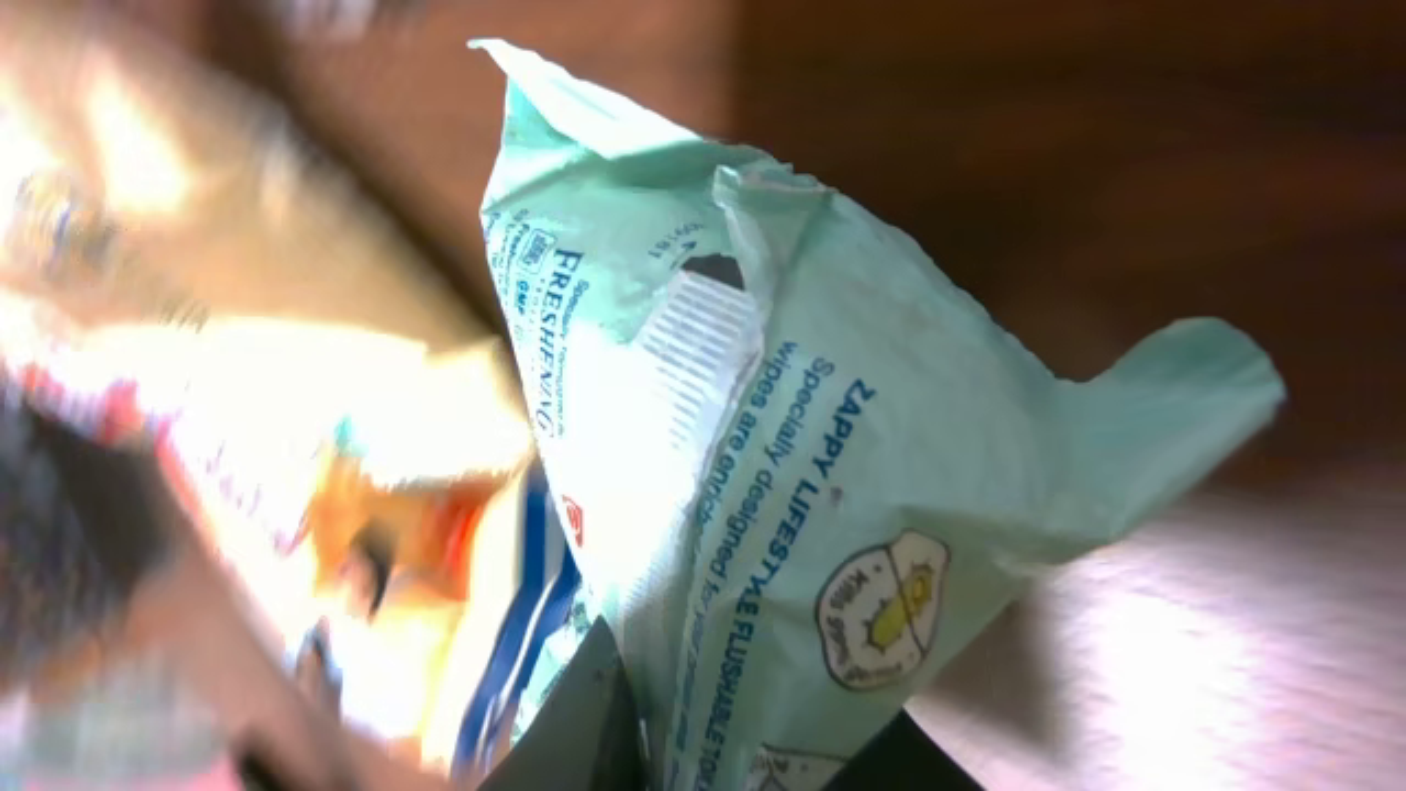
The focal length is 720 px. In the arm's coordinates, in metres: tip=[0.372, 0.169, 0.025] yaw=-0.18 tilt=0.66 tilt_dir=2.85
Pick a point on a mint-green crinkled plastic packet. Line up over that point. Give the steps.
Mint-green crinkled plastic packet: pixel (822, 453)
Going straight down, the gripper lands at: (827, 538)
Gap right in the picture ≈ 0.018 m
Gap up in the picture ≈ 0.036 m
Picture right, in the arm's axes = (cos(yaw), sin(yaw)) = (cos(-0.18), sin(-0.18)) = (0.984, -0.179)
Picture up, in the arm's axes = (-sin(yaw), cos(yaw)) = (0.179, 0.984)
Move = gap right × picture right + gap up × picture up = 0.018 × (0.984, -0.179) + 0.036 × (0.179, 0.984) = (0.024, 0.032) m
New position = tip + move = (0.372, 0.169) + (0.024, 0.032) = (0.396, 0.201) m
Length of the move = √(0.024² + 0.032²) = 0.040 m
Lined up before moving (within 0.02 m)? 0.040 ≥ 0.02, so no
